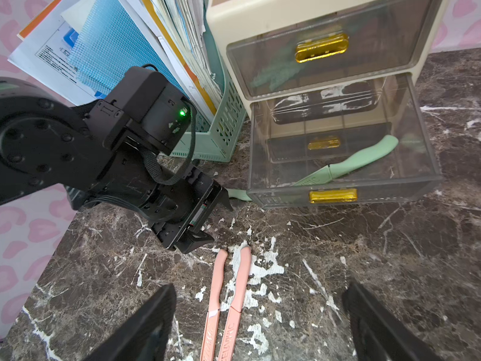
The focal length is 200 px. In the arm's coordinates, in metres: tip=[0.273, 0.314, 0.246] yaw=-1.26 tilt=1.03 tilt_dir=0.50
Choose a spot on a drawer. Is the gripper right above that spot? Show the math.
Drawer: at (364, 40)
Going straight down, the gripper lands at: (310, 305)
Error right in the picture ≈ 0.096 m
Error up in the picture ≈ 0.202 m
Picture right, in the arm's axes = (cos(yaw), sin(yaw)) = (cos(-1.26), sin(-1.26)) = (0.306, -0.952)
Picture up, in the arm's axes = (-sin(yaw), cos(yaw)) = (0.952, 0.306)
Move = error right · picture right + error up · picture up = 0.096 · (0.306, -0.952) + 0.202 · (0.952, 0.306) = (0.222, -0.030) m
Goal = tip + move = (0.273, 0.314) + (0.222, -0.030) = (0.495, 0.284) m
Length of the move = √(0.222² + (-0.030)²) = 0.224 m
Lined up (within 0.02 m)? 0.224 ≥ 0.02, so no
